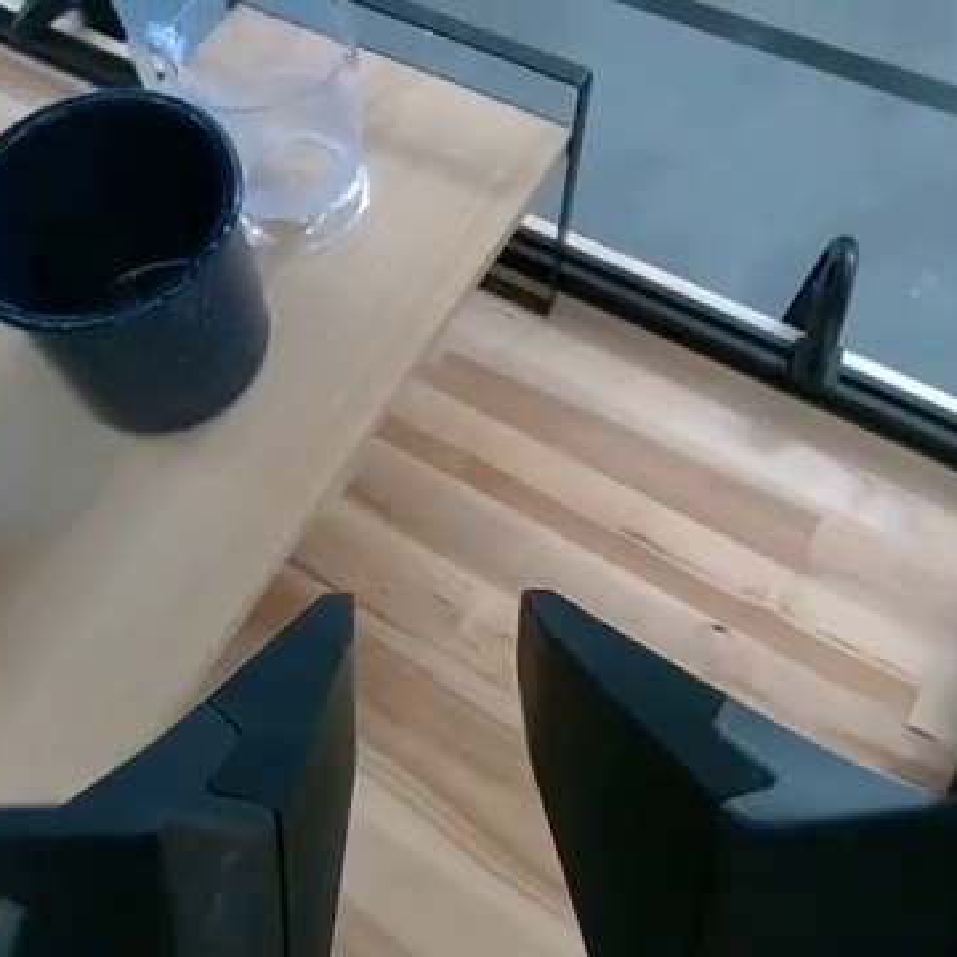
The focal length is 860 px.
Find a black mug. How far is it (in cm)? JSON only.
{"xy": [107, 253], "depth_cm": 34.8}
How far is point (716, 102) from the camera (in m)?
1.766
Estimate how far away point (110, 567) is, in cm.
33.2
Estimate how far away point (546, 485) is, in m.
0.486
